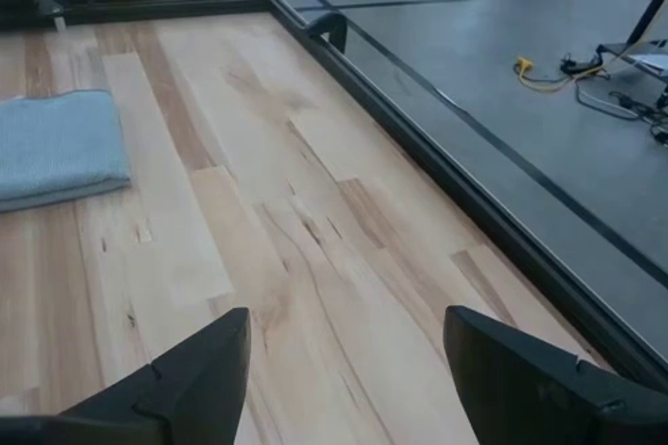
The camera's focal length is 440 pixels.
(1) i need the depth for the folded grey cloth at (25, 149)
No need to be exact.
Solution: 39 cm
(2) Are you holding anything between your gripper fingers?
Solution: No, nothing.
(3) Looking at the image, is the folded grey cloth at (25, 149) situated on the gripper's left or right?
Solution: Left
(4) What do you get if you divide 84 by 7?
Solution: Dividing 84 by 7 gives 12.
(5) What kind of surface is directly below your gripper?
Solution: A light wooden plank surface.
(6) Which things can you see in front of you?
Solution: I can see a folded blue-grey cloth, a wooden surface with a black frame, some cables, and two dark gripper fingers.
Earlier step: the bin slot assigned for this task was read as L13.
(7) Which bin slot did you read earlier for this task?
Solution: Slot L13.
